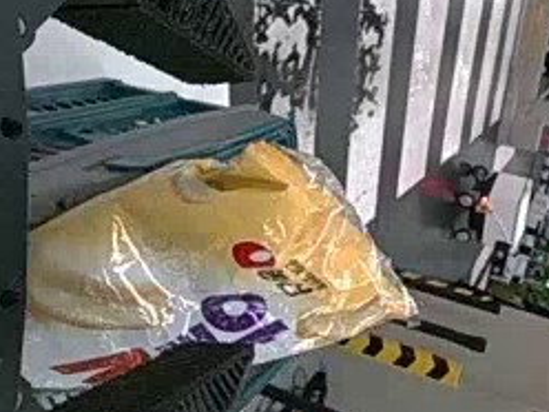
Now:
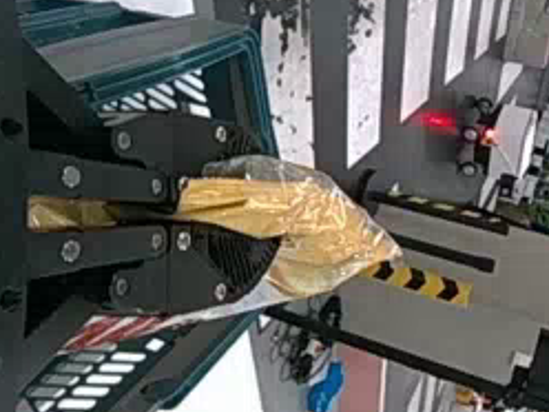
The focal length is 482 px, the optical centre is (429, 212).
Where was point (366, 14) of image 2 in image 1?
[370, 96]
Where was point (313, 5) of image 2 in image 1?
[321, 87]
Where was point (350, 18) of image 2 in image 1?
[355, 100]
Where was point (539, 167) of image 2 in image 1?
[530, 246]
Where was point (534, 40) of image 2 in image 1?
[526, 126]
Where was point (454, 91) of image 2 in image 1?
[450, 171]
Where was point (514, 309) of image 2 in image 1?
[506, 391]
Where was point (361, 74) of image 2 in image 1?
[362, 151]
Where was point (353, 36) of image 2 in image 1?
[356, 116]
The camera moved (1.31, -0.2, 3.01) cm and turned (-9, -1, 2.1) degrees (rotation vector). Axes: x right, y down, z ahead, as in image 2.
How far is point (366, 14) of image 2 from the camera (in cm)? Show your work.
Same point in image 1: (370, 96)
Lens distortion: small
Corrected for the turn = (370, 96) rotated by (9, 1, -2.1) degrees = (370, 15)
Parallax in x = 370 − 366 = 4 px, too small to triangulate
Estimated depth ≈ 234.6 cm
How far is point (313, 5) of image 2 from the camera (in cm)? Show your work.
Same point in image 1: (321, 87)
Lens distortion: small
Corrected for the turn = (321, 87) rotated by (9, 1, -2.1) degrees = (318, 7)
Parallax in x = 318 − 313 = 5 px, too small to triangulate
Estimated depth ≈ 189.8 cm
